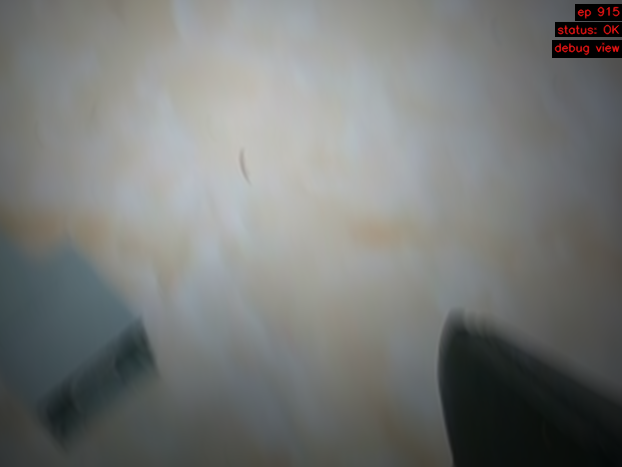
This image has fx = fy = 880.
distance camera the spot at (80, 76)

26.0 centimeters

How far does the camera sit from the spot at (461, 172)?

25.0 centimeters

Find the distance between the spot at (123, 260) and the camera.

23.3 centimeters

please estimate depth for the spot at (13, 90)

25.7 centimeters

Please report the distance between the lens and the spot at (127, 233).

23.7 centimeters

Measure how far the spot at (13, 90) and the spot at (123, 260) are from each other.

6.8 centimeters

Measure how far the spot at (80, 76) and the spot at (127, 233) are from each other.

5.6 centimeters

